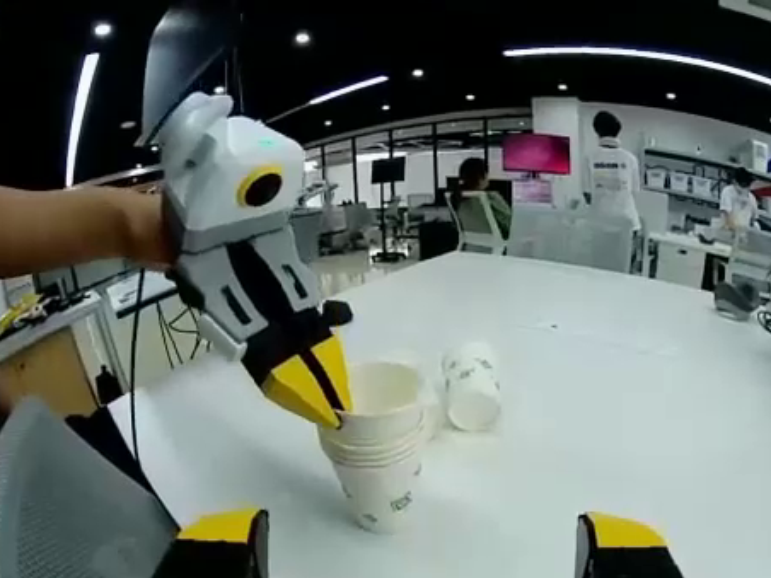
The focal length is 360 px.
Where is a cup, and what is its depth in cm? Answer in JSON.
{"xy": [473, 389], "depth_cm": 34.8}
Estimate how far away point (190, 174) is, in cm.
14.4
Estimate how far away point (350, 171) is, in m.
5.294
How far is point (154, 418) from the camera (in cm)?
38.8
